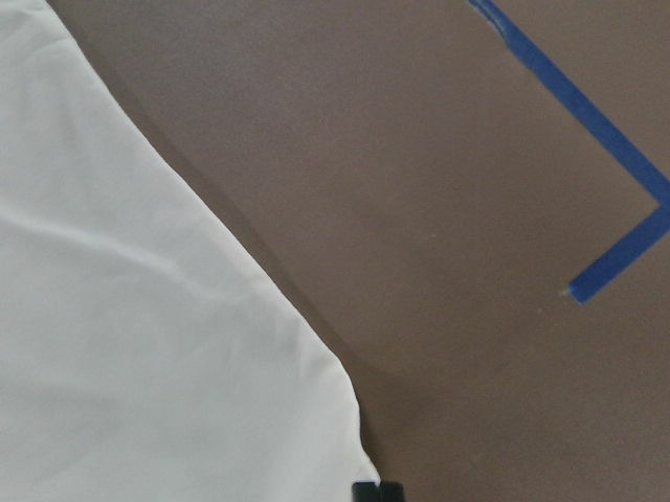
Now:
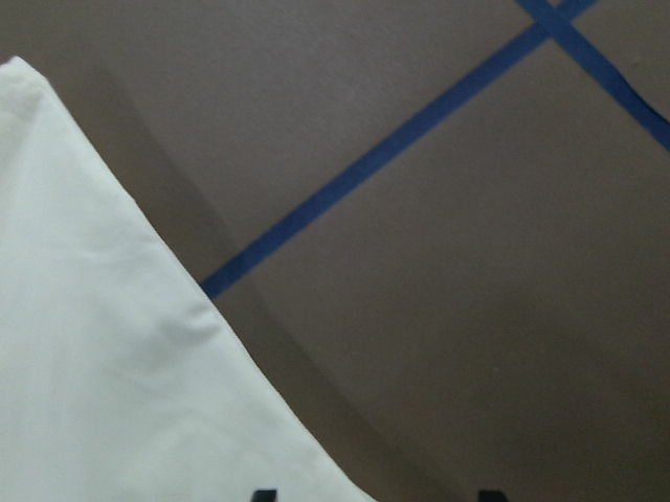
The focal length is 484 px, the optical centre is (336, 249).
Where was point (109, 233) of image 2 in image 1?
out of view
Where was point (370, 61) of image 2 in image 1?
out of view
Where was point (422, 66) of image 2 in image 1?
out of view
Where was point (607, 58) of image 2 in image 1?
out of view
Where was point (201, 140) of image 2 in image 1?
out of view
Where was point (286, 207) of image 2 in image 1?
out of view
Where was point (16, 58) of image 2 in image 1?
out of view
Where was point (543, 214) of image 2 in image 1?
out of view
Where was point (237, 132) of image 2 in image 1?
out of view
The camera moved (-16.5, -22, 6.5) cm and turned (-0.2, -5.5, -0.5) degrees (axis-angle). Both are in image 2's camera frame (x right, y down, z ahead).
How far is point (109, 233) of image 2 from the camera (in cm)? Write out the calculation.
In image 1: out of view, so can't triangulate
Estimated depth ~ 21.0 cm
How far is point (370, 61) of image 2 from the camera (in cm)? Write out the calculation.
In image 1: out of view, so can't triangulate
Estimated depth ~ 22.4 cm
